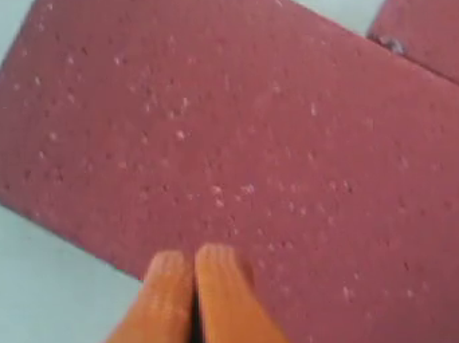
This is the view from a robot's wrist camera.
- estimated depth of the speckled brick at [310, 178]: 9.4 in
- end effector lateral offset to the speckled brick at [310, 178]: right: 1.6 in
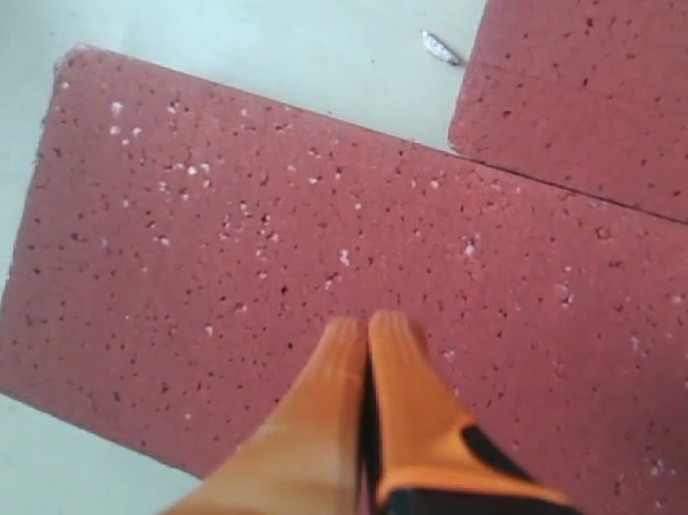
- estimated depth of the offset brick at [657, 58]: 6.9 in
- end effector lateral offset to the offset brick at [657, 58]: right: 3.0 in
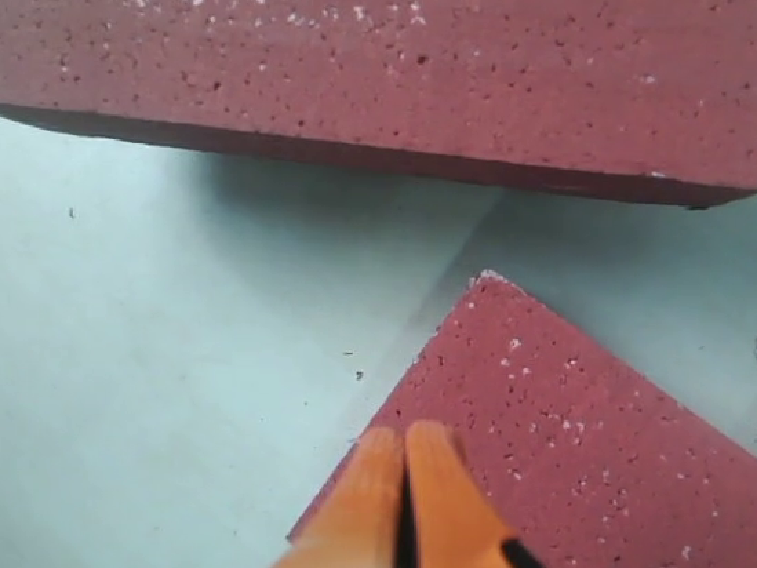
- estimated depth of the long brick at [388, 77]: 7.4 in
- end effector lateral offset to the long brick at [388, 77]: left: 0.2 in
